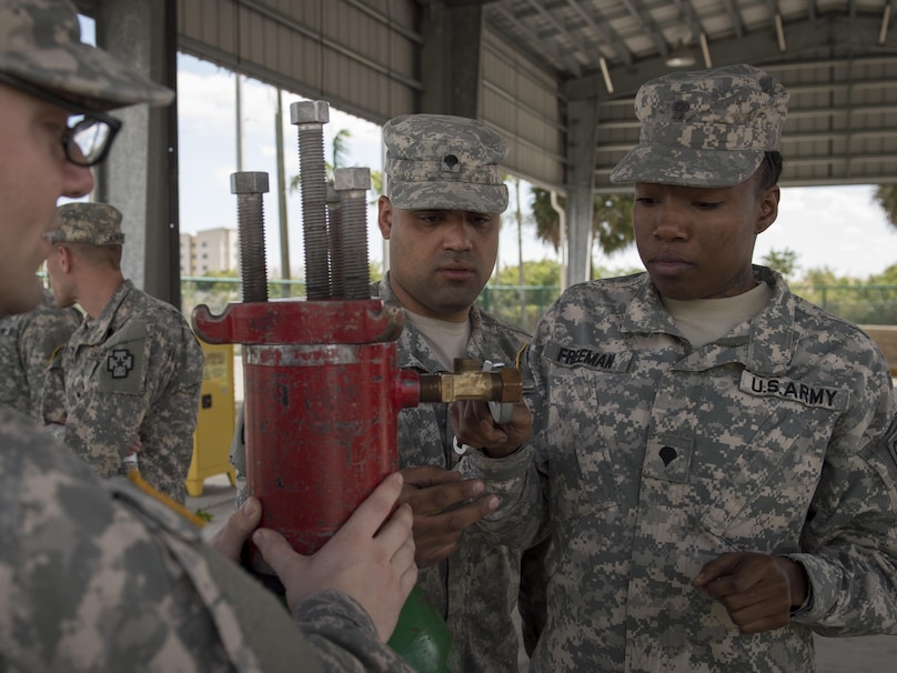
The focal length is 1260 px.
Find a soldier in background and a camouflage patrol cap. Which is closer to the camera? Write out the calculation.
Soldier in background: pixel (433, 338), depth ≈ 172.2 cm
Camouflage patrol cap: pixel (704, 127), depth ≈ 148.2 cm
Depths: 148.2 < 172.2
Closer to the camera: camouflage patrol cap
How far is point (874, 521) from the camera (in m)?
1.41
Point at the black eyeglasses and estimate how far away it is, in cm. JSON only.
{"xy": [78, 124], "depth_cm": 91.0}
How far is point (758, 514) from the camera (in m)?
1.43
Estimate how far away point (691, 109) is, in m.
1.50
